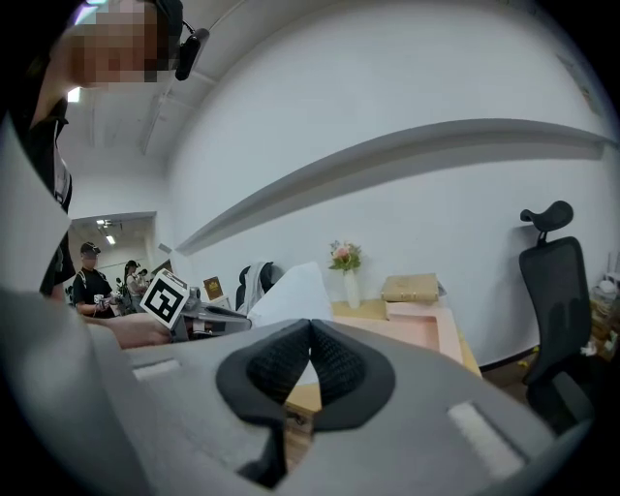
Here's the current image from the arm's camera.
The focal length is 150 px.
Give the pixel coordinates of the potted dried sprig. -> Potted dried sprig not visible.
hey which is further back, the flower vase or the surface at (216, 301) -> surface at (216, 301)
